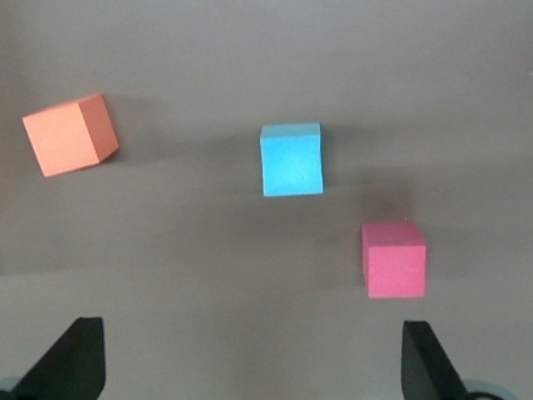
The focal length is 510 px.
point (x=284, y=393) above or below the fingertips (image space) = below
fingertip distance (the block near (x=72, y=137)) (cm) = 39.0
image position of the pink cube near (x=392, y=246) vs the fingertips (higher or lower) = higher
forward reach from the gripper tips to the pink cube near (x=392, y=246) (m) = 0.342
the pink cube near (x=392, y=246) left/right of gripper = right
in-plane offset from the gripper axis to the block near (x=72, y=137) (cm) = left by 20.1 / up by 3.6
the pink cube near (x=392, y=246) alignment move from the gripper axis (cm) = right by 11.6 / down by 7.5
